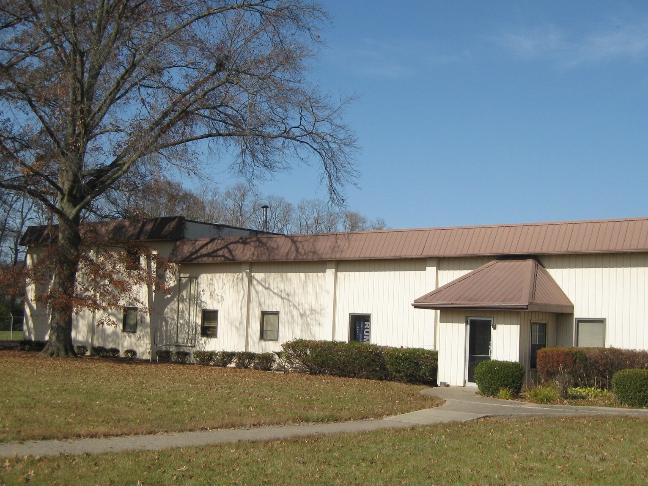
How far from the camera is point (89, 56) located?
27.5m

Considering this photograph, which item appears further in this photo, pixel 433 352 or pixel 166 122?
pixel 166 122

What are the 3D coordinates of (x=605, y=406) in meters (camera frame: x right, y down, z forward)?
(6.51, 3.77, 16.61)

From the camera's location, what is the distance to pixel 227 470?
9.28m

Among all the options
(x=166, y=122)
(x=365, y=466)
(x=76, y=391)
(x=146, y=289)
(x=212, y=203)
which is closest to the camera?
(x=365, y=466)

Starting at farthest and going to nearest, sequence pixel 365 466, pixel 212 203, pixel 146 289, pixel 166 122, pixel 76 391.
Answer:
1. pixel 212 203
2. pixel 146 289
3. pixel 166 122
4. pixel 76 391
5. pixel 365 466

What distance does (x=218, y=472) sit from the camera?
9.21m

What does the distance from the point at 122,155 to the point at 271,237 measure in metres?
6.41

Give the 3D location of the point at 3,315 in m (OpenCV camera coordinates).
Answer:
(-23.23, 5.24, 52.69)

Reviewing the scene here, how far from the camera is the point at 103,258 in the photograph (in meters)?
30.2

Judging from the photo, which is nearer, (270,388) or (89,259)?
(270,388)

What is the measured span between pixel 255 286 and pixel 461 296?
10088 millimetres

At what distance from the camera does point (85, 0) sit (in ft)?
86.9

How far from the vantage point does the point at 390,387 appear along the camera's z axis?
20.5 meters

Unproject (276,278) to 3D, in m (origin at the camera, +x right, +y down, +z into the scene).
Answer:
(-1.82, 1.36, 27.76)

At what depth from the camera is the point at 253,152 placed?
27.3 m

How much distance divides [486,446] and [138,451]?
17.3 ft

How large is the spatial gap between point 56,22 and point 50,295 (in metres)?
10.0

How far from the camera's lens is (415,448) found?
1107cm

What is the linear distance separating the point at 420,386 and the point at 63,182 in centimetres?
1621

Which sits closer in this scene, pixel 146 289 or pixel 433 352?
pixel 433 352

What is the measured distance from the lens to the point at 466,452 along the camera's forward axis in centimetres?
1082

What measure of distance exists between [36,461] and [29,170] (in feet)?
58.2
